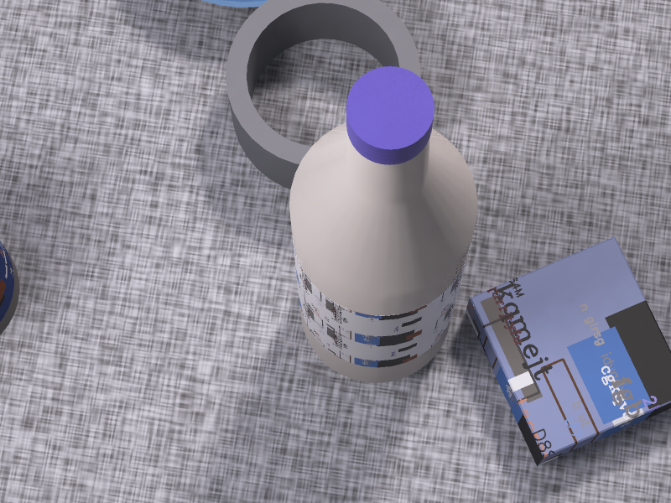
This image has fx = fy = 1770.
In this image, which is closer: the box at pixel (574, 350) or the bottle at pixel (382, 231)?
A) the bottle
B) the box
A
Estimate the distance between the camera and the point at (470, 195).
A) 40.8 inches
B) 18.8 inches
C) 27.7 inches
C
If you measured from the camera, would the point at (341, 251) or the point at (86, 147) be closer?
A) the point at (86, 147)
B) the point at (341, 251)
B
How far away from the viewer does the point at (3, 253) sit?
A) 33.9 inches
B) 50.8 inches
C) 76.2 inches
A
